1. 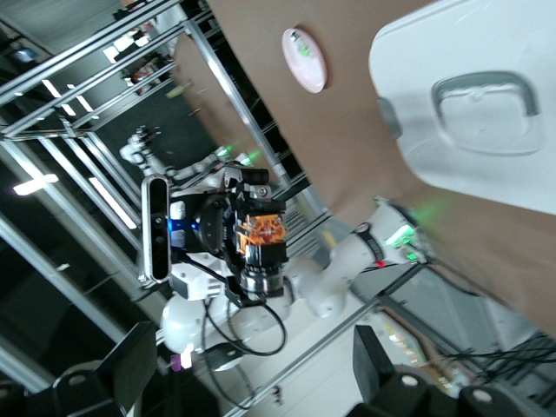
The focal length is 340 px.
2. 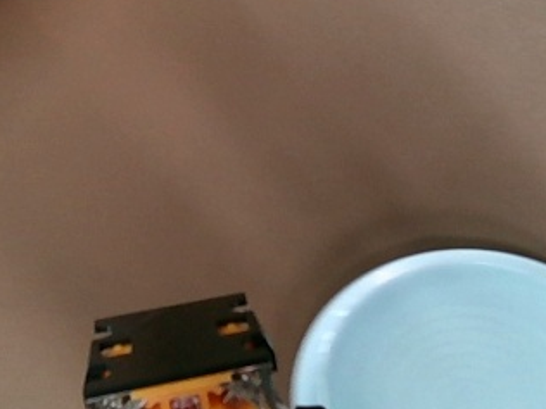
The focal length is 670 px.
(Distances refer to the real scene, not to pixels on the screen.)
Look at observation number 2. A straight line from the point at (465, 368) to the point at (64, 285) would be 24.3 cm long.
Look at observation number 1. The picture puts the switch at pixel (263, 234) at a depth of 24.6 cm.
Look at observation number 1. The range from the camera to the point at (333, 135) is 109.9 cm.
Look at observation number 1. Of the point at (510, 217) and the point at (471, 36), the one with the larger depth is the point at (510, 217).
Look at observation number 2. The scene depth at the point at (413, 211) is 34.3 cm.
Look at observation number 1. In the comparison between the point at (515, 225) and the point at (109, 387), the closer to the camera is the point at (109, 387).
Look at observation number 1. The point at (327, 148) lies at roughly 121.2 cm from the camera.
